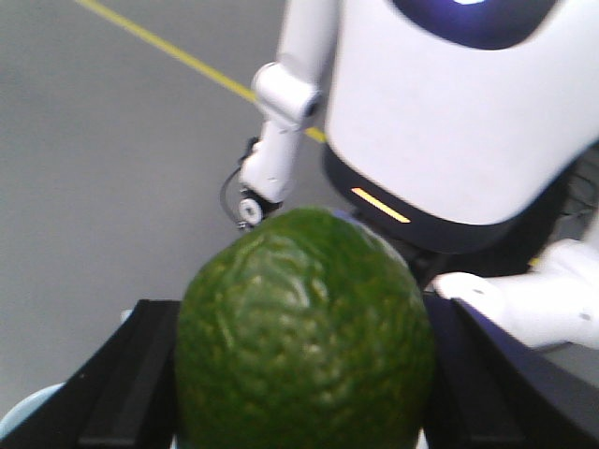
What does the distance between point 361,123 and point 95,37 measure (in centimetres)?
218.6

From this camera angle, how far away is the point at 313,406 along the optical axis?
0.081 metres

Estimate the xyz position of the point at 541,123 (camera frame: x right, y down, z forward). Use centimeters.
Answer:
(23.0, -8.2, 44.2)

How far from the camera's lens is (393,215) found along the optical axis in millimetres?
581

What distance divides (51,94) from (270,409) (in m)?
2.183

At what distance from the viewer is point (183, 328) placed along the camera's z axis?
0.312ft

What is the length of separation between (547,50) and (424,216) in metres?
0.218

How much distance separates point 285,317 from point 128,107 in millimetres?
2039

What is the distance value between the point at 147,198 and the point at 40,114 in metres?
0.707

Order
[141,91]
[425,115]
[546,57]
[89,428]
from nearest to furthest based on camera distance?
[89,428] → [546,57] → [425,115] → [141,91]

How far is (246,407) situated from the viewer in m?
0.084

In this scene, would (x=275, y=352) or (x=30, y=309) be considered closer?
(x=275, y=352)

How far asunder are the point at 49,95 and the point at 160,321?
7.126 feet

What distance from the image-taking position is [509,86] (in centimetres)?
43.0

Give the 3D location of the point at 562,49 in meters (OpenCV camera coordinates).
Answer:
(0.227, -0.138, 0.401)

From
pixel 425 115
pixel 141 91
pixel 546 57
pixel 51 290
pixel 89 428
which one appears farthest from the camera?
pixel 141 91

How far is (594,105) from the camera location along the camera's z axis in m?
0.429

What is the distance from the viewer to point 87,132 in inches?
69.43

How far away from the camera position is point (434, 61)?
45.9 cm

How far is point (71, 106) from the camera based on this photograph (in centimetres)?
183.0

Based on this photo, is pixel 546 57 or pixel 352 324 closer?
pixel 352 324

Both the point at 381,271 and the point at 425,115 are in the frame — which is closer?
the point at 381,271

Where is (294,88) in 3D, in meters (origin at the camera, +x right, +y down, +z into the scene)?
(-0.007, -0.191, 0.731)
